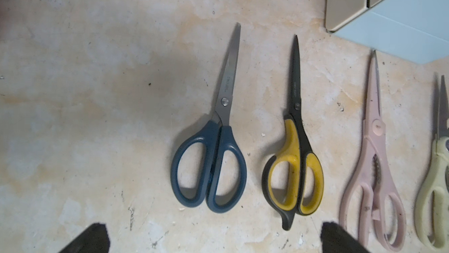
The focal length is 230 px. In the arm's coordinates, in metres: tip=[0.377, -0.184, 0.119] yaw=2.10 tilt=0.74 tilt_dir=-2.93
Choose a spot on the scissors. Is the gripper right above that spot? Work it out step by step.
Scissors: at (214, 136)
Where the gripper would land: (189, 198)
Error right in the picture ≈ 0.020 m
Error up in the picture ≈ 0.048 m
Picture right, in the arm's axes = (cos(yaw), sin(yaw)) = (cos(2.10), sin(2.10)) = (-0.505, 0.863)
Picture up, in the arm's axes = (-sin(yaw), cos(yaw)) = (-0.863, -0.505)
Move = error right × picture right + error up × picture up = 0.020 × (-0.505, 0.863) + 0.048 × (-0.863, -0.505) = (-0.052, -0.007) m
Target = tip + move = (0.377, -0.184) + (-0.052, -0.007) = (0.325, -0.191) m
Length of the move = √((-0.052)² + (-0.007)²) = 0.052 m
Lined up (within 0.02 m)? 0.052 ≥ 0.02, so no
